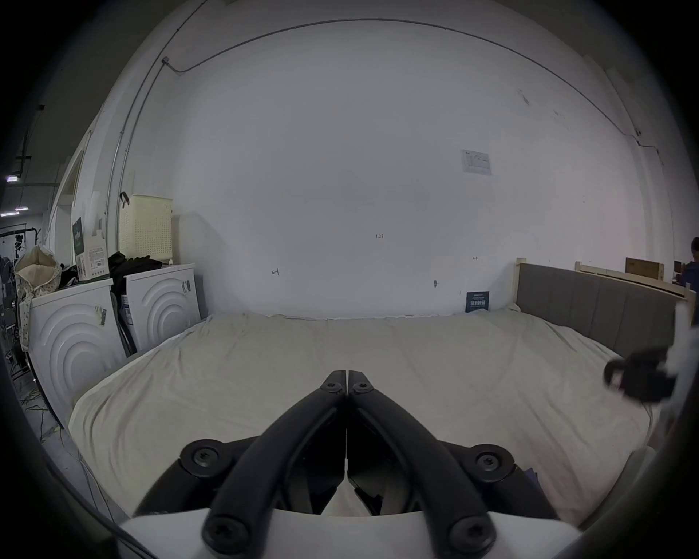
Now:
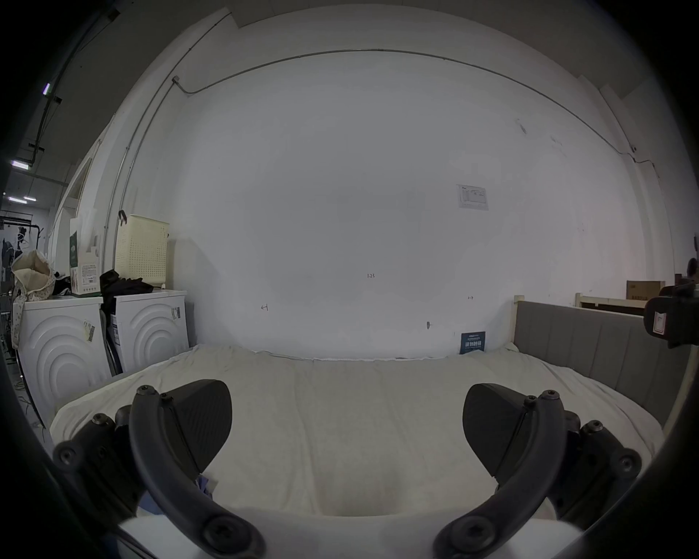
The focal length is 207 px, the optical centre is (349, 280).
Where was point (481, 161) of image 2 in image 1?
[484, 129]
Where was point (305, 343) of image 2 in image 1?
[317, 304]
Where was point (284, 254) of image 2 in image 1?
[293, 219]
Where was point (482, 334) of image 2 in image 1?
[486, 294]
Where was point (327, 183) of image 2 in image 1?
[333, 148]
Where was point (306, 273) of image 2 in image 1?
[316, 235]
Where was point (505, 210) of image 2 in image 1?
[508, 177]
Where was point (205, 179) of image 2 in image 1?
[206, 152]
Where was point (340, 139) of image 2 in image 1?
[344, 105]
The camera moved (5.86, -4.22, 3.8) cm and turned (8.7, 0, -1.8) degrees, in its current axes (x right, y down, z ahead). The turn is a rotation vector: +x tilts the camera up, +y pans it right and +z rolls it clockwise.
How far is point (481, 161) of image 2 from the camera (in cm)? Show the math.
Same point in image 1: (484, 129)
Lens distortion: too large to triangulate
Depth by eye ≈ 109.0 cm
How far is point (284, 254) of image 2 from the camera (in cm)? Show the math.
Same point in image 1: (293, 219)
Lens distortion: small
Corrected for the turn = (293, 219) rotated by (-8.7, 0, 1.8) degrees = (296, 250)
Parallax in x = 296 − 284 = 12 px
Pixels from centre = 296 − 349 = -53 px
Depth = (focal length × move right − pixels from centre × move ahead) ÷ parallax = (207 × 5.86 − (-53) × 3.8) ÷ 12 = (1213.02 − (-201.4)) ÷ 12 = 1414.42 ÷ 12 = 117.9 cm
